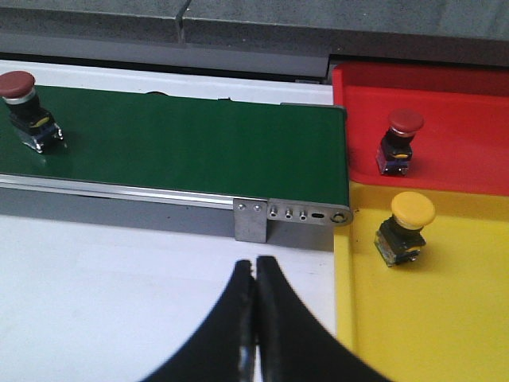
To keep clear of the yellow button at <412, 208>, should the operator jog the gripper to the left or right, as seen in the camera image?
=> left
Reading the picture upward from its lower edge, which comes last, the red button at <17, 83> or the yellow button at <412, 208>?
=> the red button
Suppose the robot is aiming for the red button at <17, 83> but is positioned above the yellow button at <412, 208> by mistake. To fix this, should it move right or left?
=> left
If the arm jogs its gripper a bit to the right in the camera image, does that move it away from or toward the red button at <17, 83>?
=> away from
